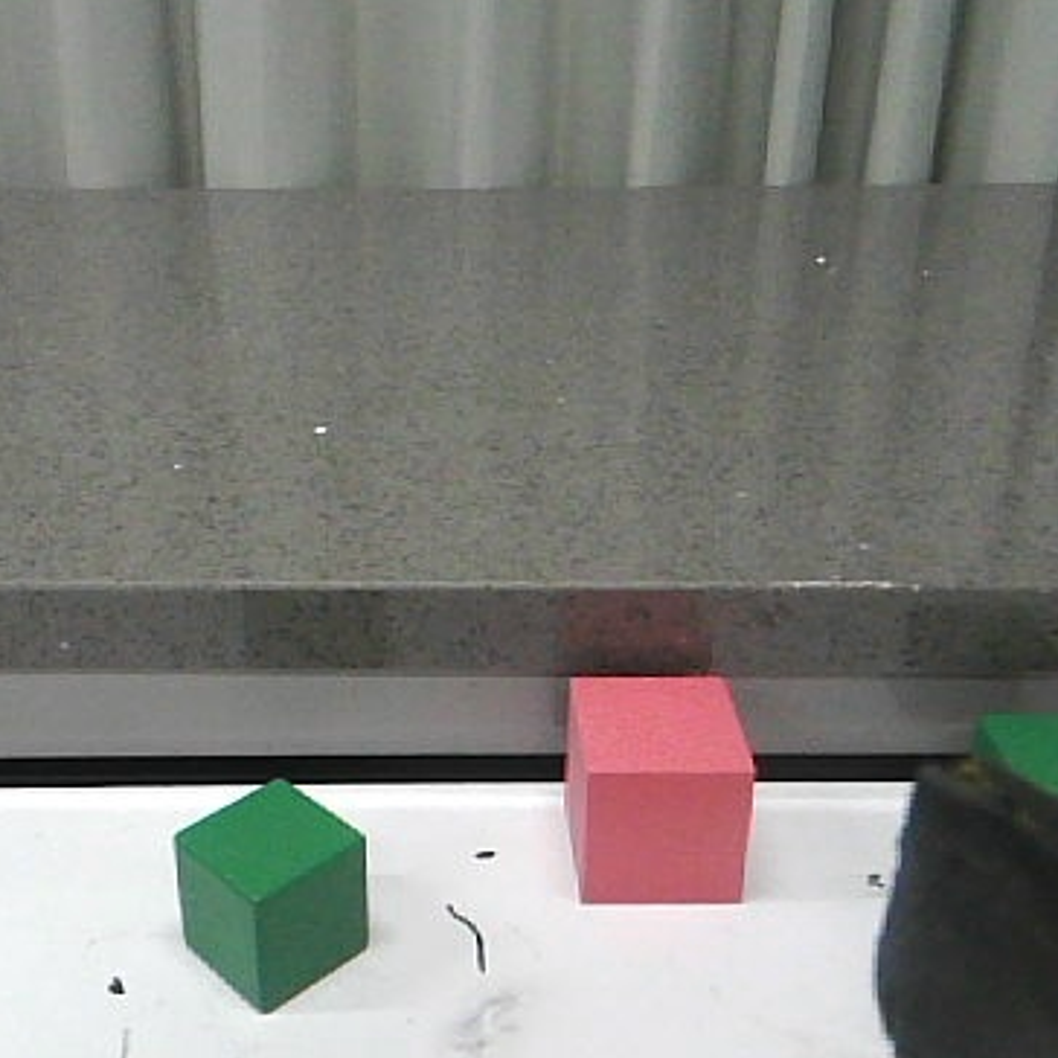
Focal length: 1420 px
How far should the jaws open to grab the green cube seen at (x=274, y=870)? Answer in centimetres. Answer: 7.1 centimetres
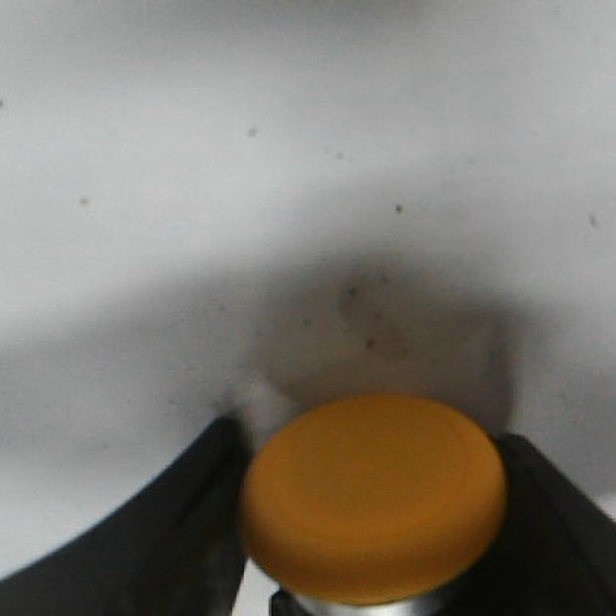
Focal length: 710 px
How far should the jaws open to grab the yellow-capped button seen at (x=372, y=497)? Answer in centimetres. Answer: 3.7 centimetres
